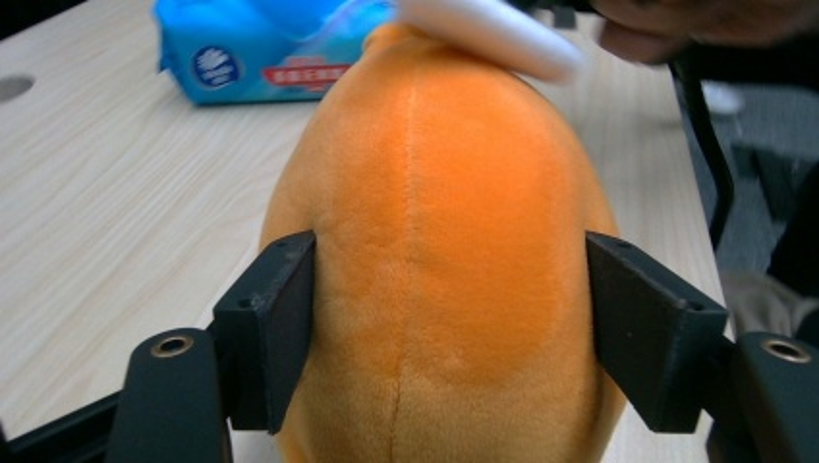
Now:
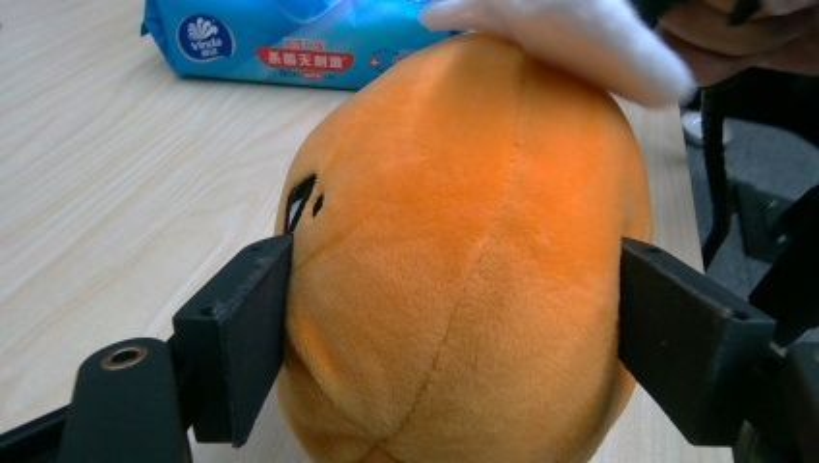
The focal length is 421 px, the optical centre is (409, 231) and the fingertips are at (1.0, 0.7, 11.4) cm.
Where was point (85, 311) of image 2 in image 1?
[138, 318]
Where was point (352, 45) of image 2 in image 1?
[349, 56]
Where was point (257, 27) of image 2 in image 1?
[262, 51]
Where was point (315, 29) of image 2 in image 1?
[315, 46]
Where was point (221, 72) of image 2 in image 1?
[233, 96]
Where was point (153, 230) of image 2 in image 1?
[189, 243]
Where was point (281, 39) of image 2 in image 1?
[284, 59]
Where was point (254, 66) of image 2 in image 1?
[262, 87]
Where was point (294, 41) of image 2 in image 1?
[296, 59]
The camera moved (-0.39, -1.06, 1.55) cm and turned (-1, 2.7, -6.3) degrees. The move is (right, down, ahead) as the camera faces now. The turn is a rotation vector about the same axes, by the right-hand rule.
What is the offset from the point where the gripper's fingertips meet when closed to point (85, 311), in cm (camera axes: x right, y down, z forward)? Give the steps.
In image 1: (138, 318)
Lens distortion: small
Without the rotation = (138, 318) rotated by (1, -2.7, 6.3) degrees = (102, 281)
Disparity in y = 281 − 311 = -30 px
Pixels from centre = 281 − 231 = 50 px
Depth = (focal length × move down − pixels from centre × move ahead) / disparity = (421 × (-1.06) − 50 × 1.55) / (-30) = (-446.26 − 77.5) / (-30) = -523.76 / (-30) = 17.5 cm
Right of the camera ≈ -13.6 cm
Down from the camera ≈ 3.4 cm
From the fingertips = (right, down, depth) − fingertips = (-13.6, 3.4, 17.5) − (1.0, 0.7, 11.4) = (-14.6, 2.7, 6.1) cm
If I closed now, would that point be between the fingertips? no
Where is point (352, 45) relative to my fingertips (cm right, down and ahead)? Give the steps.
In image 1: (349, 56)
Lens distortion: small
Without the rotation = (349, 56) rotated by (1, -2.7, 6.3) degrees = (348, 39)
Disparity in y = 39 − 45 = -6 px, too small to triangulate
Depth ≈ 26.1 cm
Right of the camera ≈ -3.6 cm
Down from the camera ≈ -11.7 cm
From the fingertips = (right, down, depth) − fingertips = (-3.6, -11.7, 26.1) − (1.0, 0.7, 11.4) = (-4.6, -12.4, 14.7) cm
If I closed now, would that point be between the fingertips? no
